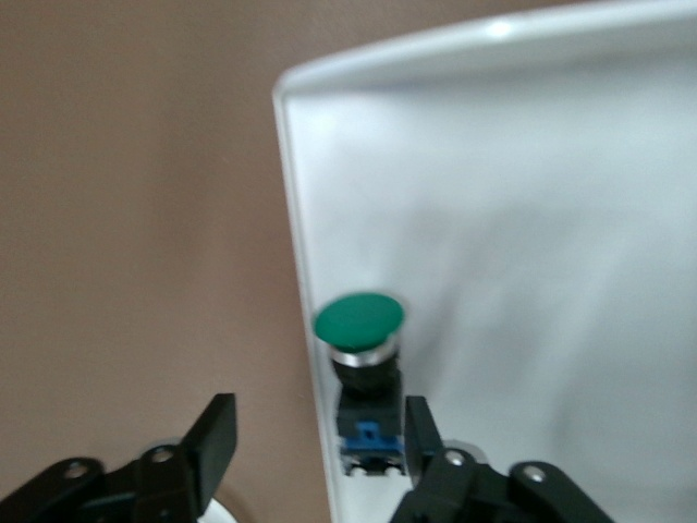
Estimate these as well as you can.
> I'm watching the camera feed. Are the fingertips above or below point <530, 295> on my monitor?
Below
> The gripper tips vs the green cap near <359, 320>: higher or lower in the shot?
Lower
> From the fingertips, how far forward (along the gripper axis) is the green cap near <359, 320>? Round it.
Approx. 6cm
